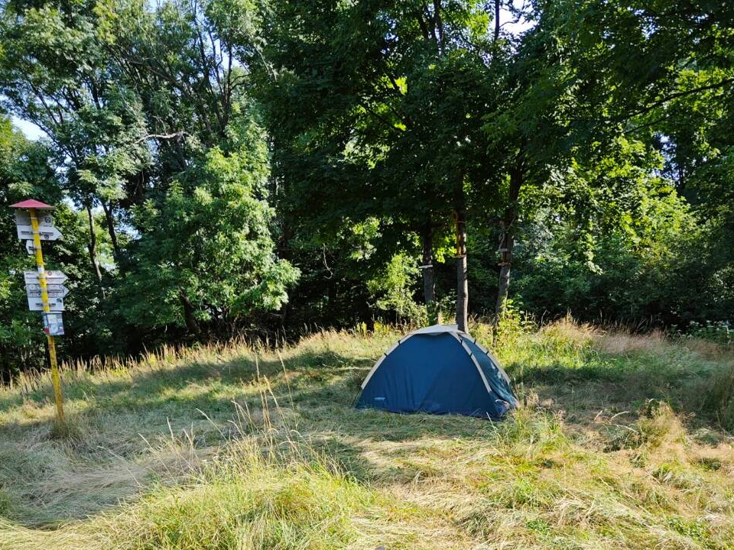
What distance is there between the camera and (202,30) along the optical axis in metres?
17.3

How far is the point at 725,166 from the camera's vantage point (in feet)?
21.9

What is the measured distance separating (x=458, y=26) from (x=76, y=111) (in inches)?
521

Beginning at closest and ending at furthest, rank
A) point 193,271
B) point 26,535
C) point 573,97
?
point 26,535 < point 573,97 < point 193,271

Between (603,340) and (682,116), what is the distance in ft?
16.9

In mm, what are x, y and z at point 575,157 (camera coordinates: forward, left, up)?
(6943, -3031, 1706)

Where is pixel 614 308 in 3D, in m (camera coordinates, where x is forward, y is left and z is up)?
(14.46, -7.51, -1.03)

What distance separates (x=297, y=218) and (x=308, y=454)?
582 cm

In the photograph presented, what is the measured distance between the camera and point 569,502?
3.44m

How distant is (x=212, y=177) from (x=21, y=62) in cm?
826

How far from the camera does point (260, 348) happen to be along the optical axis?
11.7 meters

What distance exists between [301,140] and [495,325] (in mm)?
5422

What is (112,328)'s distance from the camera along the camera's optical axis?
16934mm

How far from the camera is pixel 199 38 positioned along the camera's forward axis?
1764cm

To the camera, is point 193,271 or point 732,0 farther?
point 193,271

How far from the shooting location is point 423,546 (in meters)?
3.12

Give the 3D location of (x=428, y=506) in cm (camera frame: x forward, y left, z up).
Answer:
(363, -47, -175)

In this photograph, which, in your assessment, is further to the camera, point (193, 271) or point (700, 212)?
point (193, 271)

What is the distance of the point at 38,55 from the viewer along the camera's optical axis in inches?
619

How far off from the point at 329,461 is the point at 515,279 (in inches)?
473

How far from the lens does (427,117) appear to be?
804 centimetres

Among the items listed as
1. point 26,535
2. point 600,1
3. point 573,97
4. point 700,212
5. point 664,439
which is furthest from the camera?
point 700,212

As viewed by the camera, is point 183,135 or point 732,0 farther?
point 183,135
